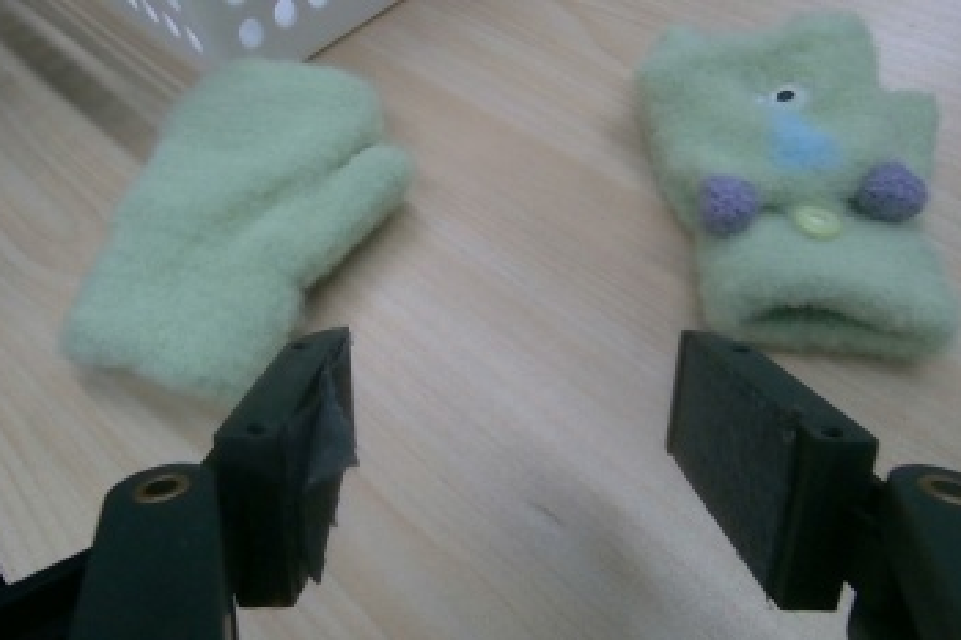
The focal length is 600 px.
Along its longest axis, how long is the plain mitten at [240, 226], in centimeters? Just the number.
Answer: 10.9
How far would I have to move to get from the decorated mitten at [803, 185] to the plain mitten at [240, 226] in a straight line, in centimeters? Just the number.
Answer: 14.9
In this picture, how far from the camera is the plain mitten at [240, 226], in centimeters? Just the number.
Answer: 15.9
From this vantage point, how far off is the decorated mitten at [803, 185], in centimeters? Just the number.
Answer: 15.6
